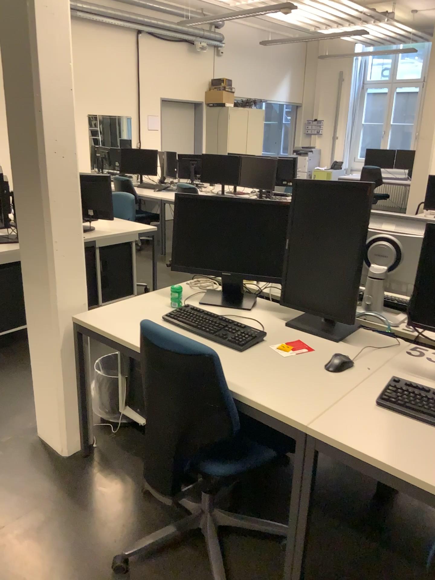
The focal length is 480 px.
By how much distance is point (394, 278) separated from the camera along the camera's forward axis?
219 centimetres

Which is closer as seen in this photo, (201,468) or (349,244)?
(201,468)

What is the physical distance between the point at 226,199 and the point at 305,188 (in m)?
0.38

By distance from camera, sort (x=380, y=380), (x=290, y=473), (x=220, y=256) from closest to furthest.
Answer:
(x=380, y=380) → (x=290, y=473) → (x=220, y=256)

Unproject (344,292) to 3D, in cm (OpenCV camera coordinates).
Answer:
(51, 3, 194)

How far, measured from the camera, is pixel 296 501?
4.85 feet

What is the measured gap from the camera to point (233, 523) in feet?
5.88

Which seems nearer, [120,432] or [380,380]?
[380,380]

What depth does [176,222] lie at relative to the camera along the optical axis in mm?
2297

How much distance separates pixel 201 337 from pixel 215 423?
18.4 inches

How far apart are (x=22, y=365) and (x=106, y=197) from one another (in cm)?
161

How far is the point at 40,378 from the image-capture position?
2307mm

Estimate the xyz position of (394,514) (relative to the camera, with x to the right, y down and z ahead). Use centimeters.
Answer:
(76, 99, 206)

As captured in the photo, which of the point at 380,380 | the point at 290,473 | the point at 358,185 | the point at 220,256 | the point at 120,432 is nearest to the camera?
the point at 380,380

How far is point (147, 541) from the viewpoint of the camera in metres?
1.86

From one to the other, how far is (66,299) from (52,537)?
0.95m

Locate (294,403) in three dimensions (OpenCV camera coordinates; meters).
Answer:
(0.24, 0.37, 1.50)

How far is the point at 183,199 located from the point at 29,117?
2.43 ft

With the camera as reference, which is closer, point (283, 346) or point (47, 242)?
point (283, 346)

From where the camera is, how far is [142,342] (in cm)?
153

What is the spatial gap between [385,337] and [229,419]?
0.88 meters

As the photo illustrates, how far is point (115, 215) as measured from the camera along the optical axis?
14.1 ft

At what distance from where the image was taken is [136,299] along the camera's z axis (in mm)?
2326
